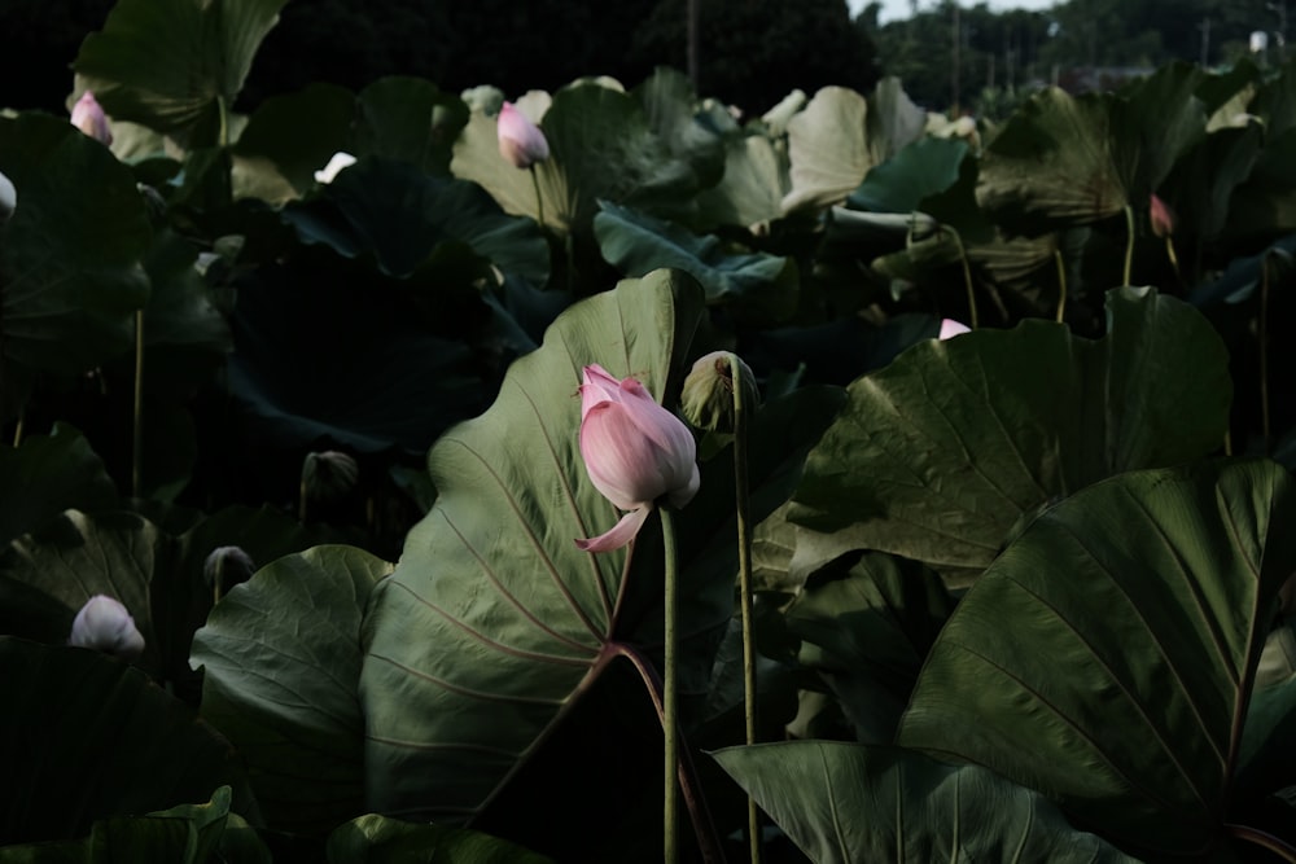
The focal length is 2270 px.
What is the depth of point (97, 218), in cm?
246.9
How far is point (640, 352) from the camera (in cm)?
169.2
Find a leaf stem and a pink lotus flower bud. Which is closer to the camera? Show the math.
Leaf stem: pixel (138, 408), depth ~ 270.8 cm
Pink lotus flower bud: pixel (633, 452), depth ~ 149.9 cm
Comparison: 149.9 < 270.8
Closer to the camera: pink lotus flower bud
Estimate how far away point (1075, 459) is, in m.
2.056
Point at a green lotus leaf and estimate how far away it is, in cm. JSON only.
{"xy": [538, 578], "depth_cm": 170.1}
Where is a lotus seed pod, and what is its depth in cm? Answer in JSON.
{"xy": [717, 391], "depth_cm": 162.5}
